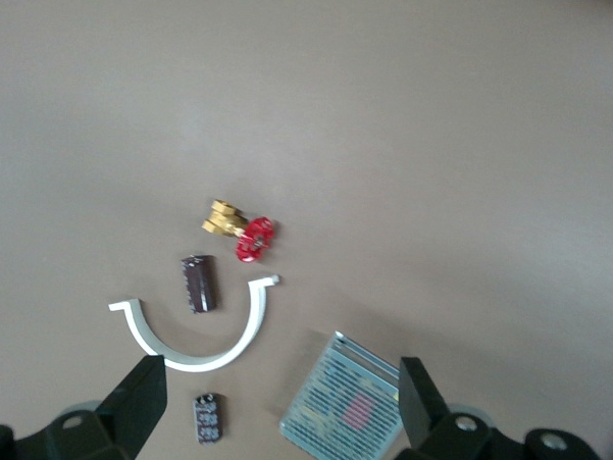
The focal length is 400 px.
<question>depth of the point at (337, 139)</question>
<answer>Around 16.6 inches.</answer>
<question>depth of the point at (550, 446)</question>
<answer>Around 3.7 inches.</answer>
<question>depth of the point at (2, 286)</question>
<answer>Around 19.7 inches.</answer>
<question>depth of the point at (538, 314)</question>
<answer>Around 15.8 inches.</answer>
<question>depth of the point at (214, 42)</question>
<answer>Around 17.2 inches.</answer>
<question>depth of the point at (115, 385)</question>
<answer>Around 19.1 inches.</answer>
